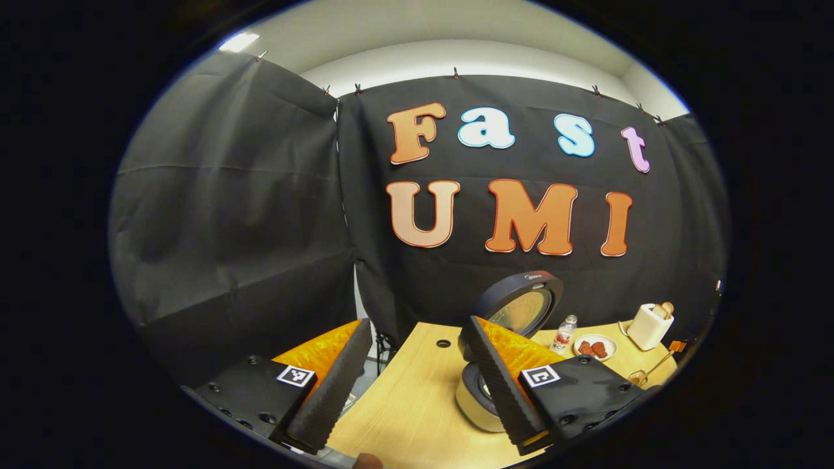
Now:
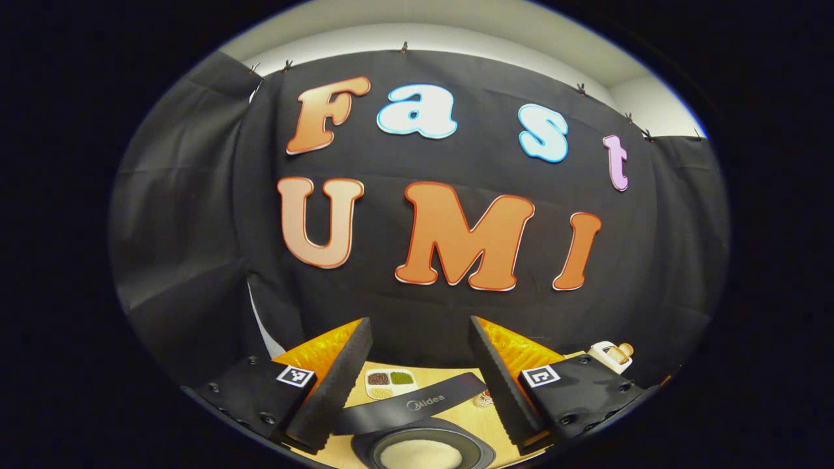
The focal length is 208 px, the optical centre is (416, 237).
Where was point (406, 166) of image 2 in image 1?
[485, 169]
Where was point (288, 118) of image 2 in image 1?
[382, 135]
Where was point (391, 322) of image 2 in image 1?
[482, 287]
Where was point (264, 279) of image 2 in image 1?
[368, 266]
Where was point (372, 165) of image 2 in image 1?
[461, 170]
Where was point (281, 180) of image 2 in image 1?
[390, 184]
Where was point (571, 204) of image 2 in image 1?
[604, 186]
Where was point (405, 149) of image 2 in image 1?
[482, 157]
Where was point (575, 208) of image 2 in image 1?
[608, 189]
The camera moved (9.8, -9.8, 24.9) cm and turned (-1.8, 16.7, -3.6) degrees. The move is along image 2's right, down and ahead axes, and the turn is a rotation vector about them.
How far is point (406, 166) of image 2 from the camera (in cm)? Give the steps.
In image 1: (485, 169)
Lens distortion: too large to triangulate
Depth by eye ≈ 54.6 cm
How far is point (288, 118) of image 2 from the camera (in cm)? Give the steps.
In image 1: (382, 135)
Lens distortion: too large to triangulate
Depth by eye ≈ 53.3 cm
